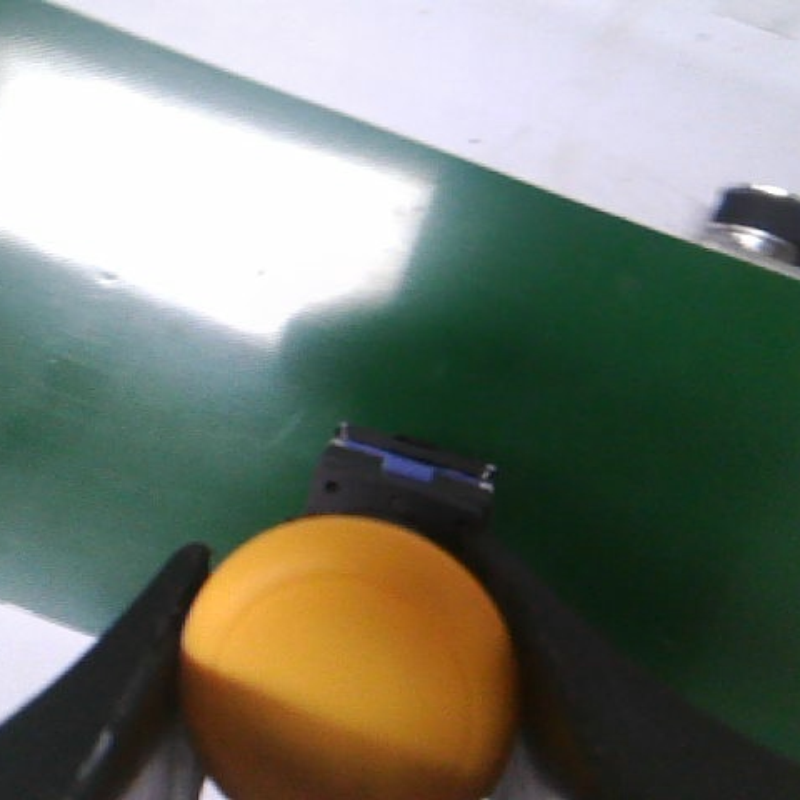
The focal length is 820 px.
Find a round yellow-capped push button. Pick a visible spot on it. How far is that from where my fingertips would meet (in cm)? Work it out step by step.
Where the fingertips would meet: at (351, 605), depth ≈ 11.7 cm
Round yellow-capped push button: at (347, 655), depth ≈ 8.7 cm
Forward = object depth - fingertip depth = 8.7 - 11.7 = -3.0 cm
Right of the fingertips ≈ -0.1 cm
Down from the fingertips ≈ -0.3 cm
Straight-line distance = √(forward² + right² + down²) = √((-3.0)² + (-0.1)² + (-0.3)²) = 3.0 cm
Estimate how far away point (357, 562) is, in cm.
9.0
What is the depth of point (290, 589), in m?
0.090
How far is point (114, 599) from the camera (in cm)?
21.8
